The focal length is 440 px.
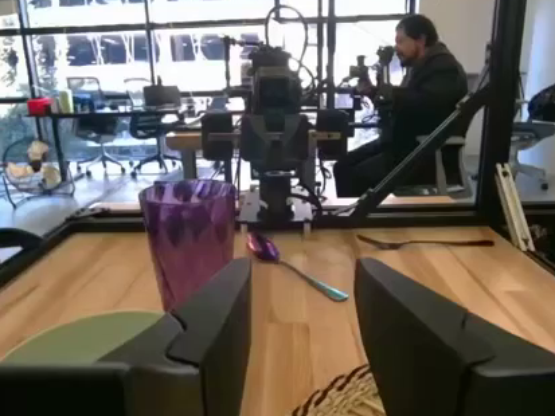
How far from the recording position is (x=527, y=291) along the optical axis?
0.534 m

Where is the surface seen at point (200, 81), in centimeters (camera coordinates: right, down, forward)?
(-81.5, -134.5, 457.4)

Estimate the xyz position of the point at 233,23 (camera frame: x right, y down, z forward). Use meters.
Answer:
(-0.462, -1.907, 4.453)

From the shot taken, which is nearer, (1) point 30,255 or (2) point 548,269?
(2) point 548,269

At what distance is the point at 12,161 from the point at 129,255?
4656 mm

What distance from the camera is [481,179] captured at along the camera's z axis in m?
0.746

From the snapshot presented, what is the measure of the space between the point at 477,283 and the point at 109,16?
15.937 feet

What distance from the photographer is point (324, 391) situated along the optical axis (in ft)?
1.239

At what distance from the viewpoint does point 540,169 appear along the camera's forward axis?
4.010m

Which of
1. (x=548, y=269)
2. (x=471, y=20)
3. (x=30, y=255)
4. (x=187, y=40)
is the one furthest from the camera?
(x=187, y=40)

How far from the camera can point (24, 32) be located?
14.436ft

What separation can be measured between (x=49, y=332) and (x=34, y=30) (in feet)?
16.702

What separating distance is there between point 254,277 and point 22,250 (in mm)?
373

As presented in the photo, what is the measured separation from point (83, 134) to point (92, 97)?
0.407 metres

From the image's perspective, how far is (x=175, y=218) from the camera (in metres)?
0.378

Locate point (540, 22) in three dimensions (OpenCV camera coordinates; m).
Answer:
(2.311, -1.637, 3.836)

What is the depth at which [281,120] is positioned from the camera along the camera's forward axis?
56.9cm

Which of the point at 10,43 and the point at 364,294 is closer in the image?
the point at 364,294

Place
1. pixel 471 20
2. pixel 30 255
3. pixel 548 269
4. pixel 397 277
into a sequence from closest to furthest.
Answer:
pixel 397 277 < pixel 548 269 < pixel 30 255 < pixel 471 20

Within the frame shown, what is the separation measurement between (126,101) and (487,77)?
4.446 meters

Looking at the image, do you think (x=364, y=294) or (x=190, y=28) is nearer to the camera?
(x=364, y=294)

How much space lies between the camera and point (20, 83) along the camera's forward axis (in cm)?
447.5

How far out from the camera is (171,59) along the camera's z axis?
14.837 ft
